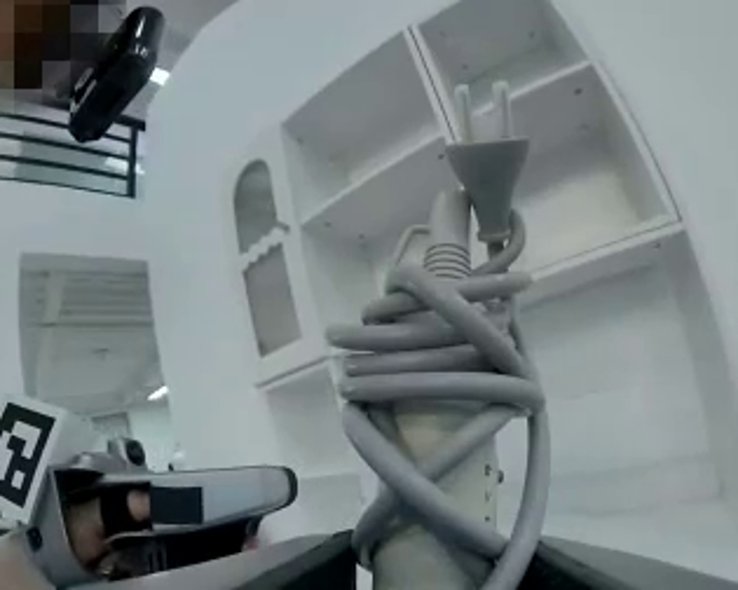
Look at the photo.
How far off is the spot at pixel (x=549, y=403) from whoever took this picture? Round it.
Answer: About 27 inches.
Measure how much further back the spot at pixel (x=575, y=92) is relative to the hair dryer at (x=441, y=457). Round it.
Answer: by 18 inches
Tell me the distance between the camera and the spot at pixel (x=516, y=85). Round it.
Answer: Approximately 31 inches.
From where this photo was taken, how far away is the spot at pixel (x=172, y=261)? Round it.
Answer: I'd say 74 inches.
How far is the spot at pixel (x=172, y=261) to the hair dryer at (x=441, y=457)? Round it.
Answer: roughly 83 inches
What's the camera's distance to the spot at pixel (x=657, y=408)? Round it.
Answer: Roughly 21 inches from the viewpoint.
